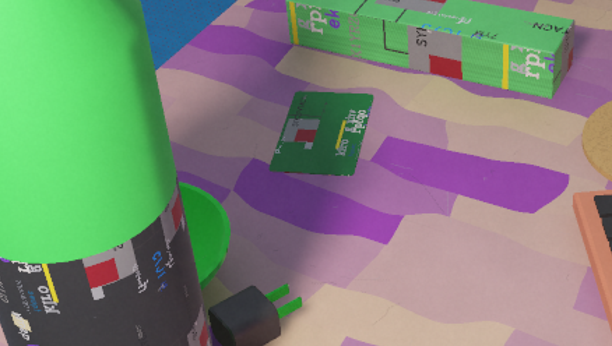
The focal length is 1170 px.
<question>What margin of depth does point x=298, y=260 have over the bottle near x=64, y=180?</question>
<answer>Roughly 23.8 centimeters.</answer>
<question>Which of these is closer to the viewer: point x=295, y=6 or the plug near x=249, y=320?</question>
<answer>That would be the plug near x=249, y=320.</answer>
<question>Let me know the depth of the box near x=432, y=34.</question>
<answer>Looks like 77.3 centimeters.</answer>
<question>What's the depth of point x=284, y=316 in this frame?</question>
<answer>Roughly 61.7 centimeters.</answer>
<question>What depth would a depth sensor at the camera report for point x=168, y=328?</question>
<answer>49.3 centimeters or so.</answer>
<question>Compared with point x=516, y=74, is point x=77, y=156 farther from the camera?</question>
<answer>No</answer>
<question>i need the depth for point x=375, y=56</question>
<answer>The depth is 80.8 centimeters.</answer>
